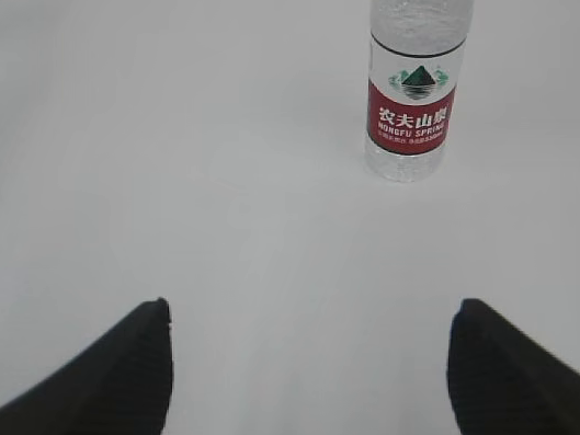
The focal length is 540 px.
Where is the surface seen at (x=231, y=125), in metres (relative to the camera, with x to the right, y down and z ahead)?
(-0.053, -0.084, 0.490)

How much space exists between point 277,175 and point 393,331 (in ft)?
0.538

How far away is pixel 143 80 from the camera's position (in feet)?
1.766

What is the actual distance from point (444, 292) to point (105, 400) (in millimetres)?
316

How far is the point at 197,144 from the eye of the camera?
47.8 cm

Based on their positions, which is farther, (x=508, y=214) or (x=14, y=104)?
(x=14, y=104)

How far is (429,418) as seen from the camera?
0.322 meters

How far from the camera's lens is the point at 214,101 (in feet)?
1.678

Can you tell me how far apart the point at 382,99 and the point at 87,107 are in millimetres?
294

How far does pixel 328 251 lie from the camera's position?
399mm

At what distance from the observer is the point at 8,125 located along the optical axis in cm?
51.1

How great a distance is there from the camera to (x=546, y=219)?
1.314 feet

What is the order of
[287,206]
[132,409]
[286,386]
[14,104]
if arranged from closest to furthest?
1. [132,409]
2. [286,386]
3. [287,206]
4. [14,104]

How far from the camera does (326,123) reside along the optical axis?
19.02 inches

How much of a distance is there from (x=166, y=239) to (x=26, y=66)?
0.286 meters

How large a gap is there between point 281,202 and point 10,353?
21.5 cm

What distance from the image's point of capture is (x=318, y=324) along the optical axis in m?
0.364

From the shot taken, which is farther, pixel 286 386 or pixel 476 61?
pixel 476 61

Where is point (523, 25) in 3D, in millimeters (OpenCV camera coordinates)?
(241, -198, 545)

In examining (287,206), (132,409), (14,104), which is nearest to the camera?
(132,409)

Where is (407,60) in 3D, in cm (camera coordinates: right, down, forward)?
(7.5, -10.0, 33.9)

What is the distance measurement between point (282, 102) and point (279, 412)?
28.5 centimetres
